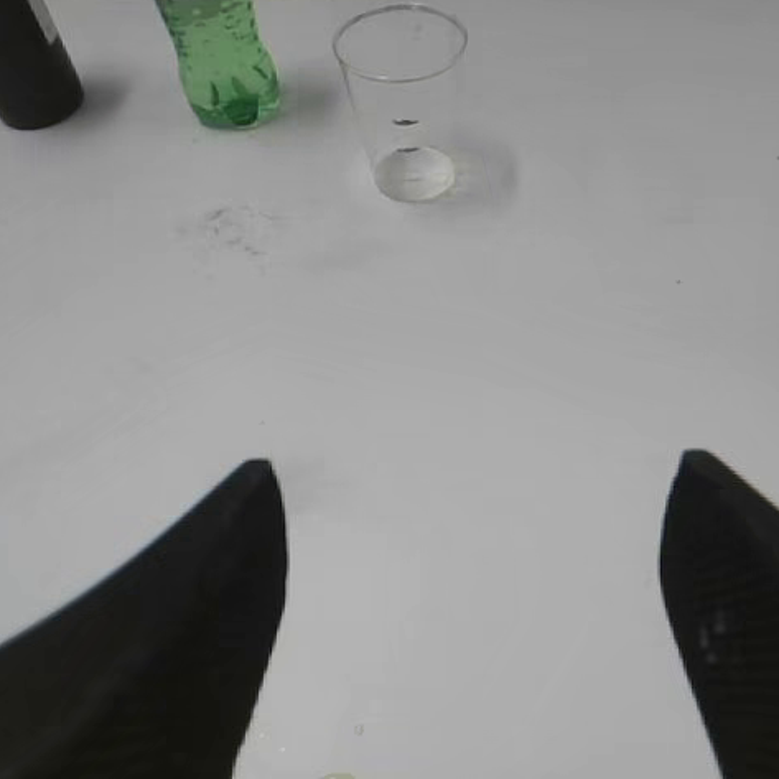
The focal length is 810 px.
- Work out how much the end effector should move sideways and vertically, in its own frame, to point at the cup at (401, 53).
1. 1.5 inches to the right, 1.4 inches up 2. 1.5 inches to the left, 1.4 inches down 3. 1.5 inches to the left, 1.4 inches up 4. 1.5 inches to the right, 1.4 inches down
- 3
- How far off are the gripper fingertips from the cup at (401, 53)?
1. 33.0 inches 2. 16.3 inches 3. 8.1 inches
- 2
